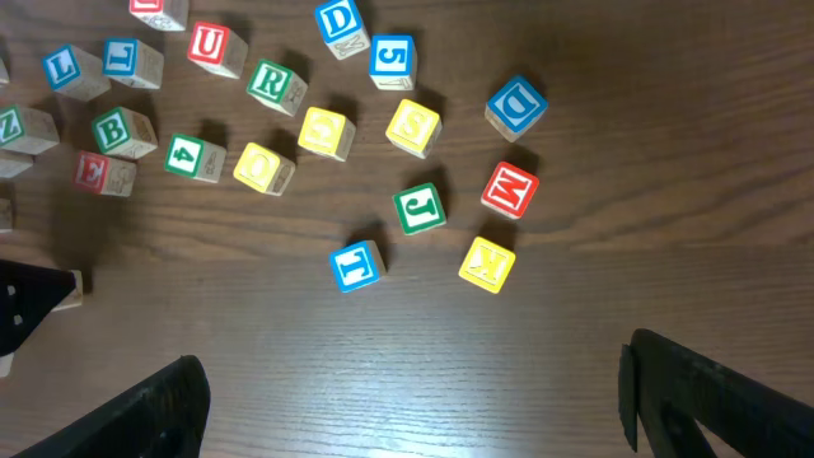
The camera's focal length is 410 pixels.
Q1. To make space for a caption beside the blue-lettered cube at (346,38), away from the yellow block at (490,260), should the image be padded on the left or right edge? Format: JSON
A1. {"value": "left"}

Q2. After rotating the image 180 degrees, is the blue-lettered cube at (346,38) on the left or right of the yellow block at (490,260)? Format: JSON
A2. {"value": "right"}

